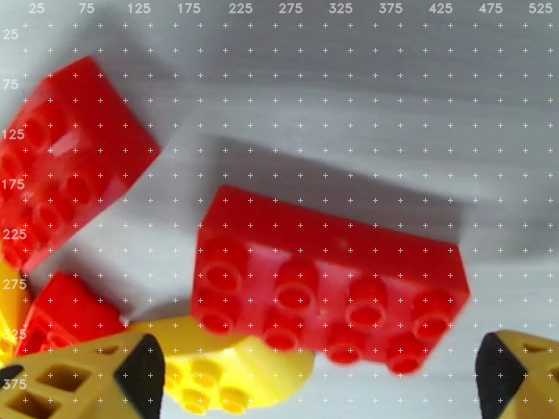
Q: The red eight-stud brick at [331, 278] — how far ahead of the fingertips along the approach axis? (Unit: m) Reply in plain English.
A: Still 0.010 metres.
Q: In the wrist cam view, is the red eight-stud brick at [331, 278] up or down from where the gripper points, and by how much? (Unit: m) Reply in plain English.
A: The red eight-stud brick at [331, 278] is 0.019 metres up.
